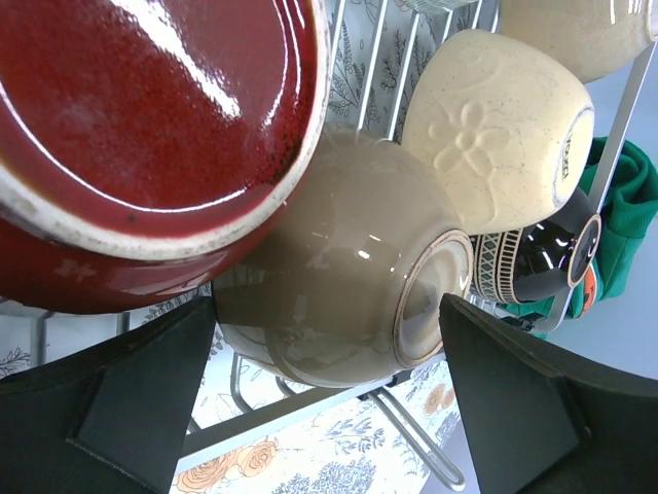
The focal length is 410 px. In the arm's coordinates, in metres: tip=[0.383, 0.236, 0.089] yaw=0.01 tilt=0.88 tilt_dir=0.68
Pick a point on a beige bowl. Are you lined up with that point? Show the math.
Beige bowl: pixel (501, 117)
Spot straight below the gripper: (325, 303)
Error right in the image ≈ 0.094 m
Error up in the image ≈ 0.062 m
Image right, in the arm's axes = (cos(yaw), sin(yaw)) = (cos(0.01), sin(0.01)) = (1.000, 0.010)
Image up, in the arm's axes = (-sin(yaw), cos(yaw)) = (-0.010, 1.000)
Move = error right * image right + error up * image up = 0.094 * (1.000, 0.010) + 0.062 * (-0.010, 1.000) = (0.093, 0.063) m
New position = tip + move = (0.383, 0.236) + (0.093, 0.063) = (0.476, 0.299) m
Distance to move = sqrt(0.093^2 + 0.063^2) = 0.112 m
Lined up (within 0.02 m)? 0.112 >= 0.02, so no
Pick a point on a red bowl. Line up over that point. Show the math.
Red bowl: pixel (160, 122)
Spot straight below the gripper: (325, 303)
Error right in the image ≈ -0.065 m
Error up in the image ≈ 0.069 m
Image right, in the arm's axes = (cos(yaw), sin(yaw)) = (cos(0.01), sin(0.01)) = (1.000, 0.010)
Image up, in the arm's axes = (-sin(yaw), cos(yaw)) = (-0.010, 1.000)
Move = error right * image right + error up * image up = -0.065 * (1.000, 0.010) + 0.069 * (-0.010, 1.000) = (-0.066, 0.068) m
New position = tip + move = (0.383, 0.236) + (-0.066, 0.068) = (0.317, 0.304) m
Distance to move = sqrt((-0.066)^2 + 0.068^2) = 0.095 m
Lined up to begin with (within 0.02 m)? 0.095 >= 0.02, so no
